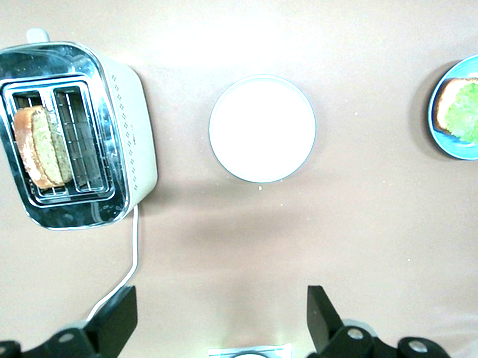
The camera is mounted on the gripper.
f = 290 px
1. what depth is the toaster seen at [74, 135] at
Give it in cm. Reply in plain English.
Looks like 40.2cm.
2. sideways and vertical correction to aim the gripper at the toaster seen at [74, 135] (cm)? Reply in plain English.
Adjust 22.4cm to the left and 10.7cm up.
